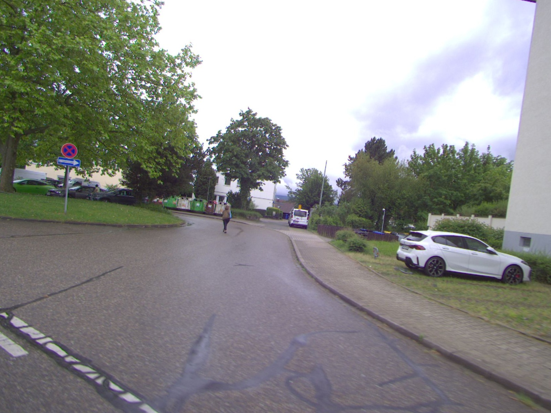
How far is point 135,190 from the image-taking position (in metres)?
25.1

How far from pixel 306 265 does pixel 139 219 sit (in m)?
11.0

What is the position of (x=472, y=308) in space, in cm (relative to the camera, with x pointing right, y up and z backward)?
(404, -202, -666)

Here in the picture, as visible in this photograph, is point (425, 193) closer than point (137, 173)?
No

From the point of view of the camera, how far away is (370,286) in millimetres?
8223

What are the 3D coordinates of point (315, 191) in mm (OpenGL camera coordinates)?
(8519, 3131, -71775)

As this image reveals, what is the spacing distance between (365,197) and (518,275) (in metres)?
29.5

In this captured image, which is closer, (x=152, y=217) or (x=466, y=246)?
(x=466, y=246)

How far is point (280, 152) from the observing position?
42375mm

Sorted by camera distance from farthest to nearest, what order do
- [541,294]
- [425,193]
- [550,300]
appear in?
[425,193], [541,294], [550,300]

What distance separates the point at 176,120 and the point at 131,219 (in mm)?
7801

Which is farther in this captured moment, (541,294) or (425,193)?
(425,193)

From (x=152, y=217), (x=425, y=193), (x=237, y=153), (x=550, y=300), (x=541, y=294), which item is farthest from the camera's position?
(x=425, y=193)

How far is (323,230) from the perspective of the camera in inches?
1115

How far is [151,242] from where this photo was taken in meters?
12.4

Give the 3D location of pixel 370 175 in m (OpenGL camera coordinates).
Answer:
(10.87, 3.44, -38.11)

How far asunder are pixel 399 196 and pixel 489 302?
32.2 m

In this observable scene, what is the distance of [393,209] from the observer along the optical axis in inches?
1528

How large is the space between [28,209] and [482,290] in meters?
17.0

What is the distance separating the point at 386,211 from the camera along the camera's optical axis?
128ft

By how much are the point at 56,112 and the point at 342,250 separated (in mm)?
13688

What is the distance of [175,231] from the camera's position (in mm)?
17329

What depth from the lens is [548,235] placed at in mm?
12730
